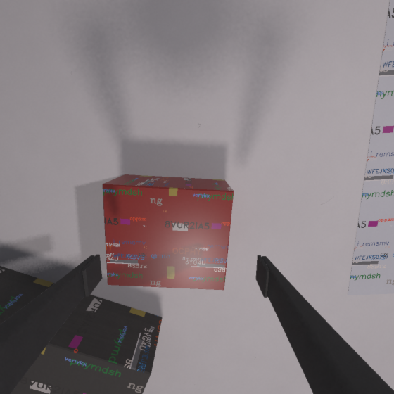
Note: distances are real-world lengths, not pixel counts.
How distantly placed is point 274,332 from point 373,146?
203 mm

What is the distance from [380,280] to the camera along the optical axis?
8.28 inches

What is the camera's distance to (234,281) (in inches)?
8.28

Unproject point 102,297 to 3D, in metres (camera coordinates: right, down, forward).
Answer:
(-0.094, 0.101, 0.214)

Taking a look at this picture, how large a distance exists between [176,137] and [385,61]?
0.172 meters

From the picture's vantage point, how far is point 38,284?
0.202 m

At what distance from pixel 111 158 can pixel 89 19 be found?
101 mm

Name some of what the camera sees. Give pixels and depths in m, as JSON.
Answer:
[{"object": "box", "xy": [166, 231], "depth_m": 0.147}]

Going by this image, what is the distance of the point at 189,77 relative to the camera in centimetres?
16.7

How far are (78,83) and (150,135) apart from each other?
66mm

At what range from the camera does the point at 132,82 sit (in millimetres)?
168

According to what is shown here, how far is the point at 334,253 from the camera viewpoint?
8.01 inches

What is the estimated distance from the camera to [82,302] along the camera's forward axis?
0.201 m

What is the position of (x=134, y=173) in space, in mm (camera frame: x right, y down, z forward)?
(-54, -20, 185)

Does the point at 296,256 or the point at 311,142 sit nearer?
the point at 311,142

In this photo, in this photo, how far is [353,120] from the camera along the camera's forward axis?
0.574ft

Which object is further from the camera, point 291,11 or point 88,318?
point 88,318

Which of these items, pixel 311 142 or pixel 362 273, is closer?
pixel 311 142
